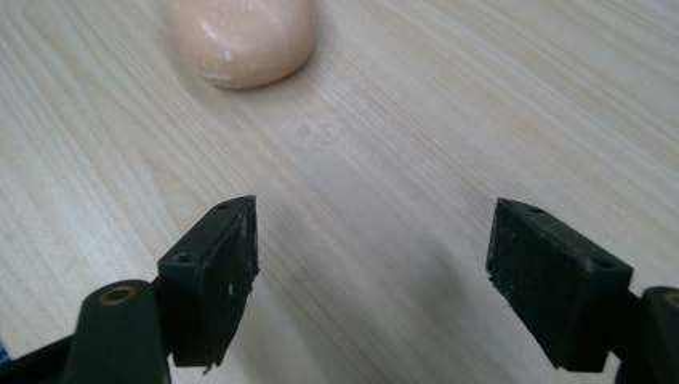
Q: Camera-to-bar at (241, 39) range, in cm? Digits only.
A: 12.2
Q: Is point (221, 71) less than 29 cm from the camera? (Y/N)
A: Y
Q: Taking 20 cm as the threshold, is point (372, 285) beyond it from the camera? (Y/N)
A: N
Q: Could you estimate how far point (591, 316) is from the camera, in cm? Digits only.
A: 6.6
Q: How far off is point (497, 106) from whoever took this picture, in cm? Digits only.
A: 14.3
